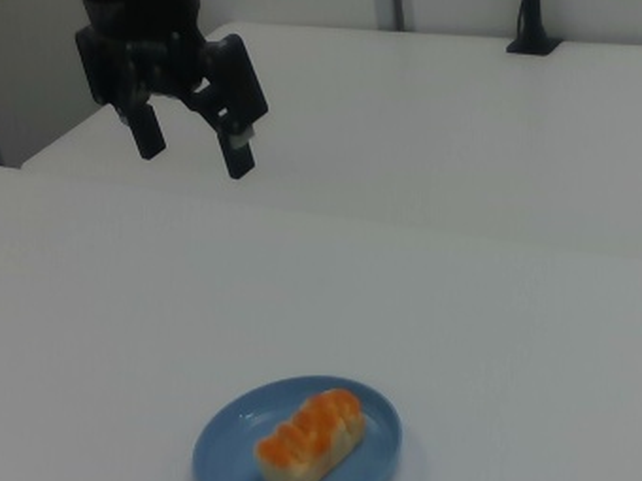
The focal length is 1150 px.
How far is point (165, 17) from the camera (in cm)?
74.9
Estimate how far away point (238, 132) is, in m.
0.794
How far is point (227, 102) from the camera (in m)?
0.767
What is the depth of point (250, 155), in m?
0.811
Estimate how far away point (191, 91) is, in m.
0.779
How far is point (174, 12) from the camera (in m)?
0.751
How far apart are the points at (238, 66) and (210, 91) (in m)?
0.033
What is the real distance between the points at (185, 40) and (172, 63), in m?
0.022
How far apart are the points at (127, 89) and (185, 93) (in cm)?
6.0
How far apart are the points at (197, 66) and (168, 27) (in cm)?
3.4
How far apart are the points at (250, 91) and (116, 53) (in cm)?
10.7
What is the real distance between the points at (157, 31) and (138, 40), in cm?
1.4
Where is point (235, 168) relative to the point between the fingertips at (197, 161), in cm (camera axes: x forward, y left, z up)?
-3.8, -3.2, -0.9
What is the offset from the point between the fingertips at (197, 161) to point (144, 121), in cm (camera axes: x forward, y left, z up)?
0.7, 4.1, 3.0
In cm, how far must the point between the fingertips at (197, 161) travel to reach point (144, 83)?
7.1
